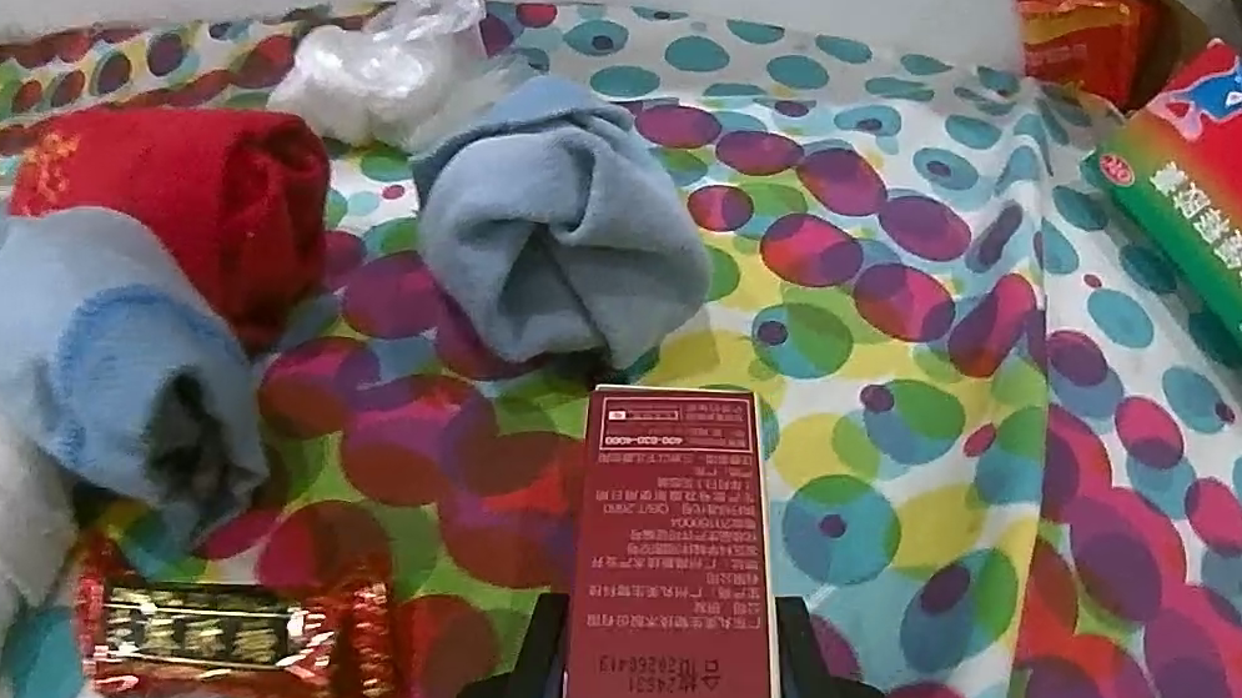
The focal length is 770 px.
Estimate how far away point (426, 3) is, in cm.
20.1
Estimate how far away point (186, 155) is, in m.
0.138
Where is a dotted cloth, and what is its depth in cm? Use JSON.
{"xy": [923, 352], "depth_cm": 18.2}
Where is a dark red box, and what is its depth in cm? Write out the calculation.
Pixel: (673, 563)
Endpoints: (568, 593), (774, 600)
Apparent size = √((774 - 568)² + (600 - 593)²) = 206 px
Real size ≈ 2.9 cm
Depth = focal length · real size / apparent size = 770 · 2.9 / 206 = 10.8 cm
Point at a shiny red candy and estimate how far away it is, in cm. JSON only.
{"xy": [235, 634], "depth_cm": 10.9}
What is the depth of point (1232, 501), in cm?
16.1
